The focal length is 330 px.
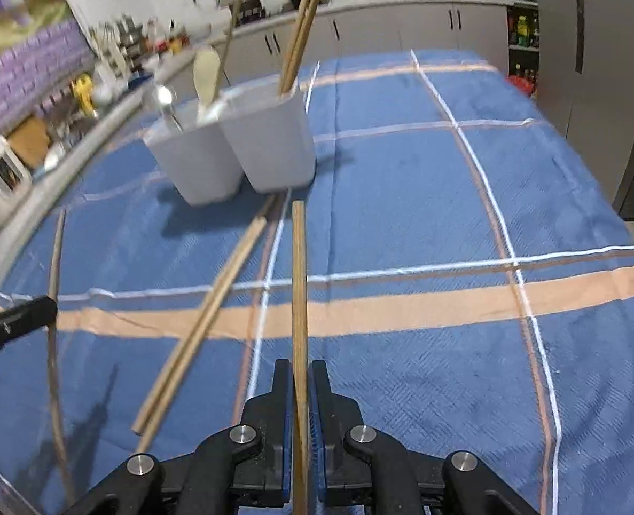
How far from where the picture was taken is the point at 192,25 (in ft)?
6.723

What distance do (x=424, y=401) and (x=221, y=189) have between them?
26.6 cm

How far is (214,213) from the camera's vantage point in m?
0.321

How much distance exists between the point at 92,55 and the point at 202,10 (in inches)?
41.23

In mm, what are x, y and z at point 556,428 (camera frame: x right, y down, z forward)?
(137, 90, 127)

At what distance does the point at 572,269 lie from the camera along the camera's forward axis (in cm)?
18.6

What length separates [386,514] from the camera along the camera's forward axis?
1.88 inches

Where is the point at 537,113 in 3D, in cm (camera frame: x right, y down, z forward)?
(28.6, -19.1, 32.3)

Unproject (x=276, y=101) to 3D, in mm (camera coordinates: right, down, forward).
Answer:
(-30, -126, 241)

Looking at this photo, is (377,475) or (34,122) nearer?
(377,475)

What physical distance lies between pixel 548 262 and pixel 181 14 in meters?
2.948

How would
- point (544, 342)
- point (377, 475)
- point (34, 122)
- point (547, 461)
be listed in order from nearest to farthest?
1. point (377, 475)
2. point (547, 461)
3. point (544, 342)
4. point (34, 122)

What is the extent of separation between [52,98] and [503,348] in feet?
6.468

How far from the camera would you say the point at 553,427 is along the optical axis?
128 mm

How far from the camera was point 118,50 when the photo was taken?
1453mm

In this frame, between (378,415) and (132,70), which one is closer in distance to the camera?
(378,415)

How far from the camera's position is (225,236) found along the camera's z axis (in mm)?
292

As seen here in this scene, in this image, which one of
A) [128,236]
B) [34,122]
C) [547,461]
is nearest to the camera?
[547,461]

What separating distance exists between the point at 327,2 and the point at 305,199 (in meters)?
2.134

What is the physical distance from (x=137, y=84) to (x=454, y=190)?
1678mm

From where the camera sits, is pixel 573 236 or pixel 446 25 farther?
pixel 446 25

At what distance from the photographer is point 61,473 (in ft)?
0.537

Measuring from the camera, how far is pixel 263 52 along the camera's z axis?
1851 millimetres
